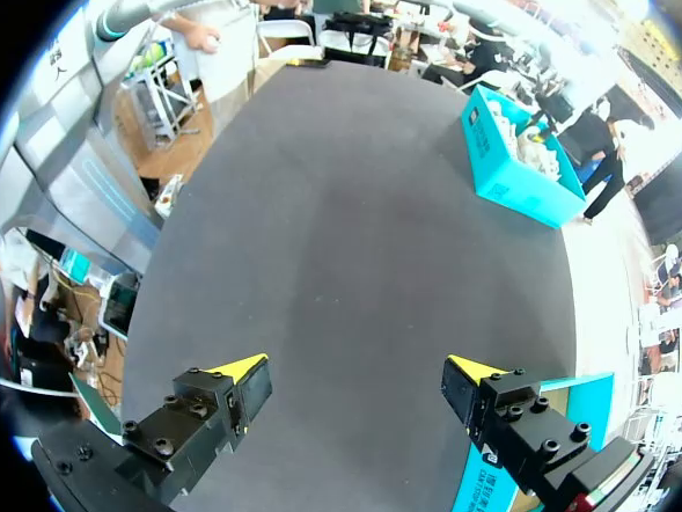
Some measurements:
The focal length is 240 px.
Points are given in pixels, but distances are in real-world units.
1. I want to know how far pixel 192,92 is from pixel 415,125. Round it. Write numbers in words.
Two hundred sixty-three centimetres.
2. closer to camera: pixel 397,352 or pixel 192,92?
Pixel 397,352.
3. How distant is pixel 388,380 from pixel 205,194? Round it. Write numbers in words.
Forty-nine centimetres.
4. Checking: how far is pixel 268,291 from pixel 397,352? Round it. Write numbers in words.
Twenty-two centimetres.
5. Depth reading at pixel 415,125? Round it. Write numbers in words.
Fifty-eight centimetres.
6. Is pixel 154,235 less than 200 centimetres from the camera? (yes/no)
Yes.
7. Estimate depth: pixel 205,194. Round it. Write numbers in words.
Forty-four centimetres.
